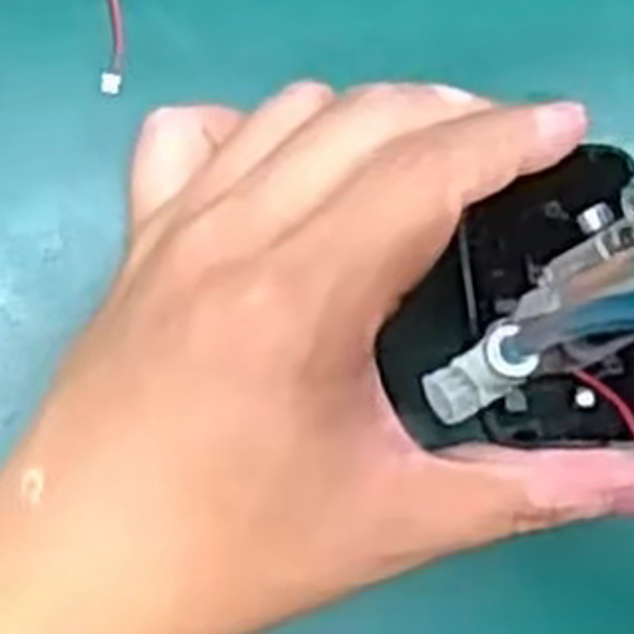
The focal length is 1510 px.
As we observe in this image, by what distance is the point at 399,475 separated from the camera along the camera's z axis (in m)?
0.332

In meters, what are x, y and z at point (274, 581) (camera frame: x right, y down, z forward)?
(-0.009, 0.055, 0.323)

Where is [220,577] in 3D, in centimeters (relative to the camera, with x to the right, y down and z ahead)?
(-2.0, 5.4, 32.0)

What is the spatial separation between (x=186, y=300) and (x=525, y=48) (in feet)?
0.421

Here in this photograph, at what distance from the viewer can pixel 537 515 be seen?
0.340 metres

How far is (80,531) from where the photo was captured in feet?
1.063

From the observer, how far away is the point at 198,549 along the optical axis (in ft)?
1.039

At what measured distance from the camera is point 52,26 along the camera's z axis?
37.6 cm

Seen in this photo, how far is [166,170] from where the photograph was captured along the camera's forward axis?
0.358m

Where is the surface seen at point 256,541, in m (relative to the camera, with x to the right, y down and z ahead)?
(-0.013, 0.046, 0.318)

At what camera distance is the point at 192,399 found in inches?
12.28

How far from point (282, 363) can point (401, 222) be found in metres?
0.038

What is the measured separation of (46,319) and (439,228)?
4.44 inches

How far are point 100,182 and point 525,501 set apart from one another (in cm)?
13.0

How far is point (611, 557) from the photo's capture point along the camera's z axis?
39.1cm

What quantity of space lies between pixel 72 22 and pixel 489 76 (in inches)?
4.27

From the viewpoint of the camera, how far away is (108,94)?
37.7 cm

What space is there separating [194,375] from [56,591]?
5.6 centimetres
